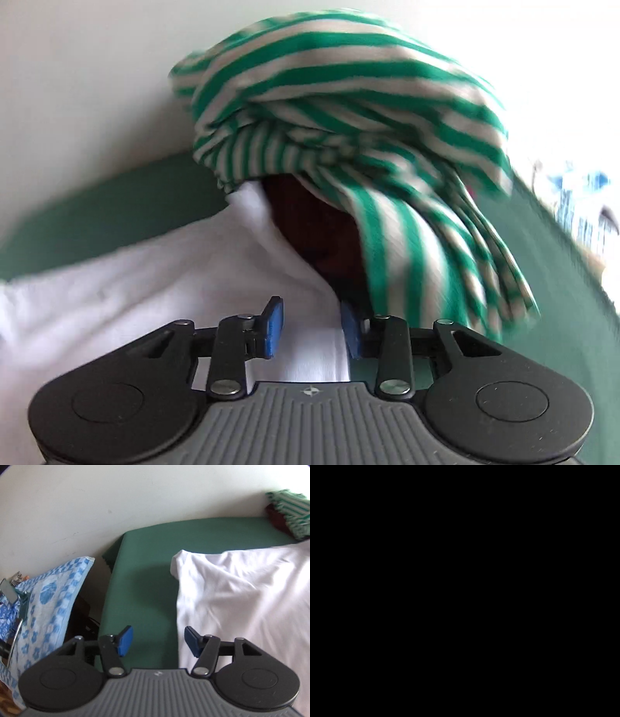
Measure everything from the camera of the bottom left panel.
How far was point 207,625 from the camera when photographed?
191 millimetres

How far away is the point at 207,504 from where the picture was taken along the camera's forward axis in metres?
0.35

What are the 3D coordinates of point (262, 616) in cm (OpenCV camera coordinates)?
(15.6, 3.4, 17.8)

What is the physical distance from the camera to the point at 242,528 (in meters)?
0.34

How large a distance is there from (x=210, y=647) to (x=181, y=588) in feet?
0.48

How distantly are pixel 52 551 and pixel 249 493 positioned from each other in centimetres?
69.9

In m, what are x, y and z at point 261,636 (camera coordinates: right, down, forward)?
(0.143, 0.059, 0.162)

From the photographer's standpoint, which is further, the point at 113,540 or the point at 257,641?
the point at 113,540

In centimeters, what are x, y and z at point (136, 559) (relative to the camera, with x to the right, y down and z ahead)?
(-5.4, -7.7, 31.9)

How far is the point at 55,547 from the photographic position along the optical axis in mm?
402

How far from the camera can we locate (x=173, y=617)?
8.45 inches

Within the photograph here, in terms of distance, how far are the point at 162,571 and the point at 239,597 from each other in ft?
0.49

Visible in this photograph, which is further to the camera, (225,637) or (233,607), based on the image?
(233,607)

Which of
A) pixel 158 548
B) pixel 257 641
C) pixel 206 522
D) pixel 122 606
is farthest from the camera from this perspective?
pixel 206 522

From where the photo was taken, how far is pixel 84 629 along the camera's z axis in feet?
1.45

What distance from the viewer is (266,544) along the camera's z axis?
0.28 m

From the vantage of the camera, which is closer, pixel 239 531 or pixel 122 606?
pixel 122 606

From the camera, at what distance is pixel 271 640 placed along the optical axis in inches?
6.04

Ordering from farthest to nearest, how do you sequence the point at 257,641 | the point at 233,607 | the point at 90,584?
the point at 90,584 → the point at 233,607 → the point at 257,641

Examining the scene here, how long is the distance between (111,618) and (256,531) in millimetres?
441

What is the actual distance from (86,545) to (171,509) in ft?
0.96

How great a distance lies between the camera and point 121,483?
0.29 metres

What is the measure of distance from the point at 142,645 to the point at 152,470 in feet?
1.29
